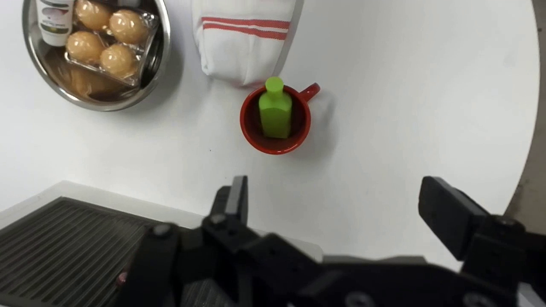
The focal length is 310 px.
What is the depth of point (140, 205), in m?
0.530
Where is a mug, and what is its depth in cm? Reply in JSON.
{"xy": [273, 146], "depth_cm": 42.7}
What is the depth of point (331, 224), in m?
0.517
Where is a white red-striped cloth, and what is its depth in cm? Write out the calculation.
Position in the image: (243, 51)
Opposite edges: (195, 43), (291, 43)
Span in the image = 291 - 195 = 96 px
Actual span ≈ 13.3 cm
Depth = focal length * actual span / span in the image = 310 * 13.3 / 96 = 42.9 cm
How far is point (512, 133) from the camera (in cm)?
45.5
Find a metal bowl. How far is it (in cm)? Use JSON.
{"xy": [164, 64], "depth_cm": 41.4}
